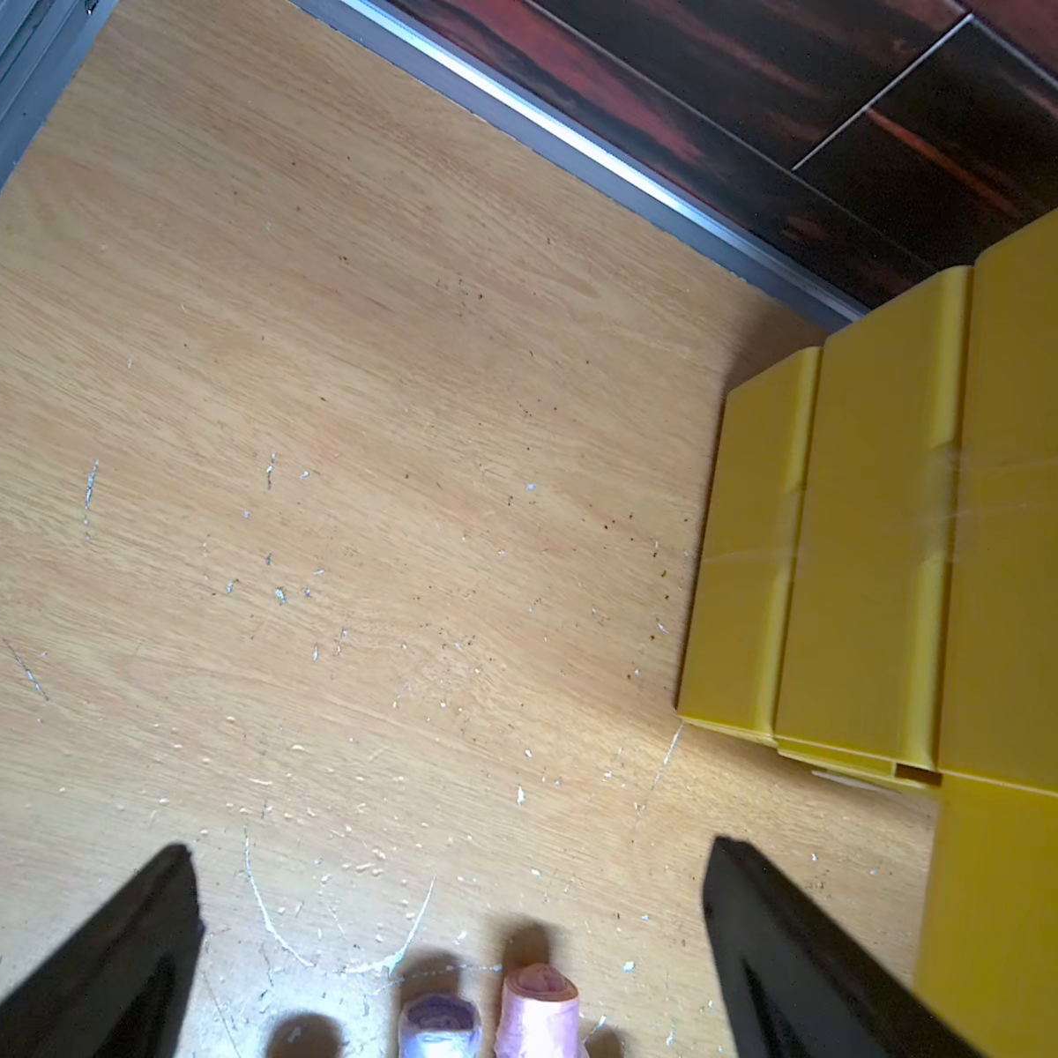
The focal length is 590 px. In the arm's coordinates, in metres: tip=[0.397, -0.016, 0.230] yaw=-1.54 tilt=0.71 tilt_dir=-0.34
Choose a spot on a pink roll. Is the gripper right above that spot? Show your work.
Pink roll: pixel (538, 997)
Where the gripper would land: (316, 722)
Gap right in the image: about 0.105 m
Gap up in the image: about -0.118 m
Image right, in the arm's axes = (cos(yaw), sin(yaw)) = (cos(-1.54), sin(-1.54)) = (0.031, -1.000)
Image up, in the arm's axes = (-sin(yaw), cos(yaw)) = (1.000, 0.031)
Move = gap right * image right + gap up * image up = 0.105 * (0.031, -1.000) + (-0.118) * (1.000, 0.031) = (-0.115, -0.109) m
Goal = tip + move = (0.397, -0.016) + (-0.115, -0.109) = (0.282, -0.125) m
Distance to move = sqrt((-0.115)^2 + (-0.109)^2) = 0.158 m
Lined up (within 0.02 m)? 0.158 >= 0.02, so no
